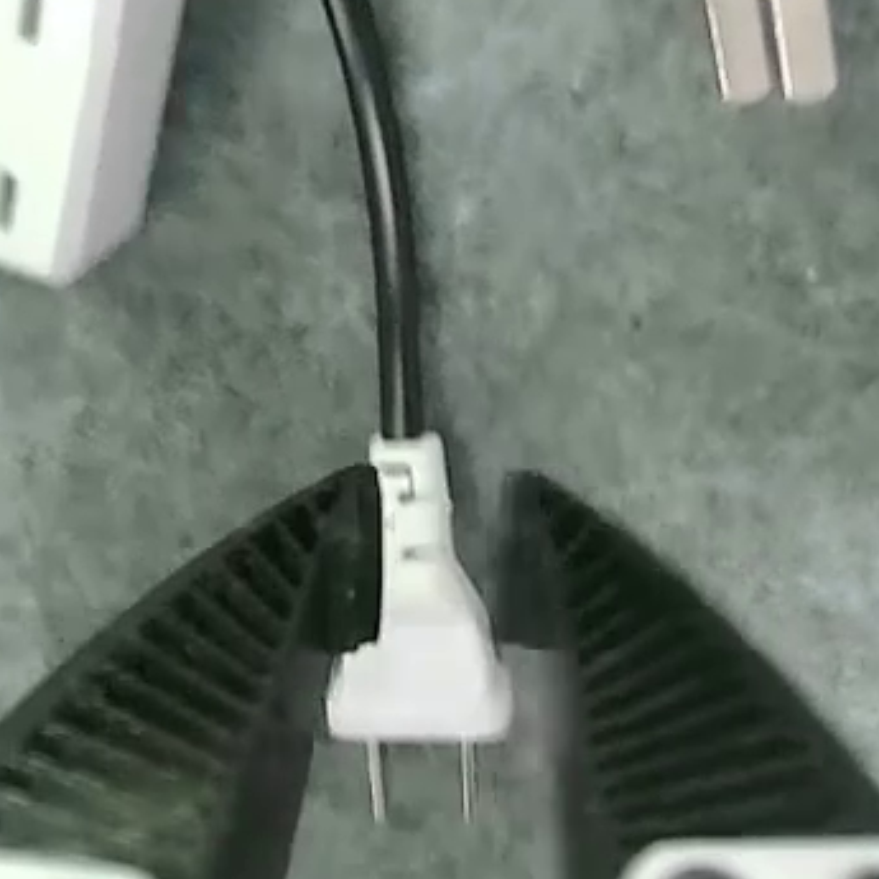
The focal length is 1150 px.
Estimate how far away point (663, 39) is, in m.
0.142
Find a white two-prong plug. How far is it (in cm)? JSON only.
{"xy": [431, 681], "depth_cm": 14.2}
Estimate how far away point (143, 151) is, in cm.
14.0
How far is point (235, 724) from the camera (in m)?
0.093
